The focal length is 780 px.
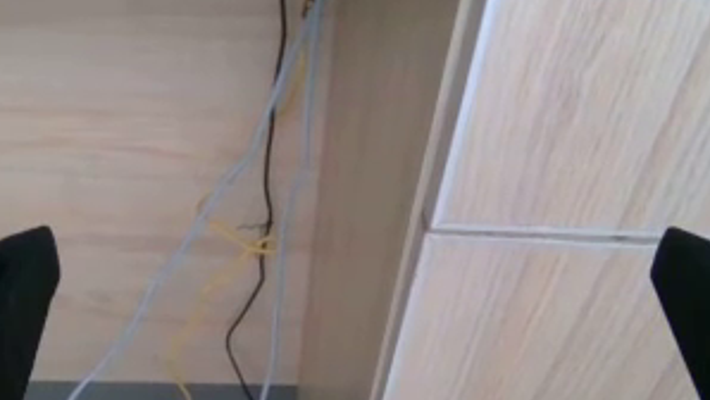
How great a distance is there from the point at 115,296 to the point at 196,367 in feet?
0.645

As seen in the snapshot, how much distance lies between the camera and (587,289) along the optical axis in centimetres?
40.6

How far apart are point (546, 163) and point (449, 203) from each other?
0.045m

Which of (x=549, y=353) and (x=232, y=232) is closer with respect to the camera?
(x=549, y=353)

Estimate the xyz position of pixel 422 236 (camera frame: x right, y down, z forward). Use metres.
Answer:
(0.032, 0.018, 0.375)

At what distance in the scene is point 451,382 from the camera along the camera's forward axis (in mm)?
454

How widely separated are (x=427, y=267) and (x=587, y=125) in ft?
0.331

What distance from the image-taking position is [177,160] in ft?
3.216

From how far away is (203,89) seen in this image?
0.917 m

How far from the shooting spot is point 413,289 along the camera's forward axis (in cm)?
39.9

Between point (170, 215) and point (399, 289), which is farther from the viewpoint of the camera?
point (170, 215)

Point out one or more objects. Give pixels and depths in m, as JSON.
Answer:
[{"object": "cabinet", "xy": [20, 125], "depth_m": 0.935}]

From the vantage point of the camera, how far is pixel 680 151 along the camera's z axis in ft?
1.150

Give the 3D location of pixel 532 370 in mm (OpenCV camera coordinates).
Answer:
(101, 98, 450)

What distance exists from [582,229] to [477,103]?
0.303ft

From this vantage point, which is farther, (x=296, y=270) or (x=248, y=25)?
(x=296, y=270)

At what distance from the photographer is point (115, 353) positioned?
1214mm

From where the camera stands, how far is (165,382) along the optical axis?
125.5 centimetres
